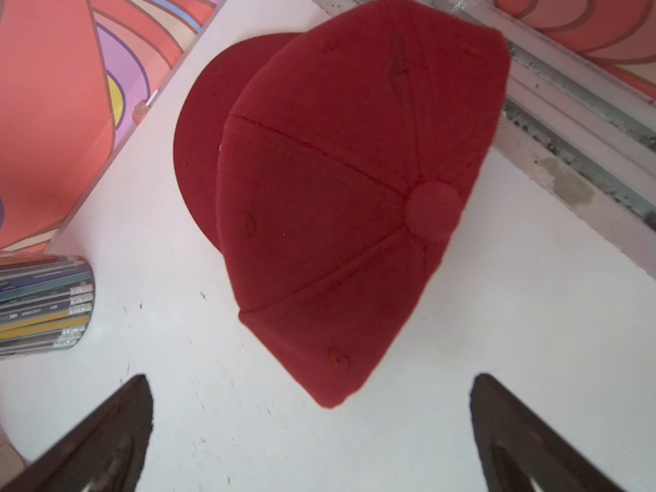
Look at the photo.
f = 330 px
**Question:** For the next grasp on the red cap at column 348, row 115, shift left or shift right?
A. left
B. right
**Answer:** B. right

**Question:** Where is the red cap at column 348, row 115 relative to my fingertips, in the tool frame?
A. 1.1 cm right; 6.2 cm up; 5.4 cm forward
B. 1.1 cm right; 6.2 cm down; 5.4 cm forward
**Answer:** A. 1.1 cm right; 6.2 cm up; 5.4 cm forward

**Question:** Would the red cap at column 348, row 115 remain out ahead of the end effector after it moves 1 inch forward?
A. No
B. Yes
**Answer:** B. Yes

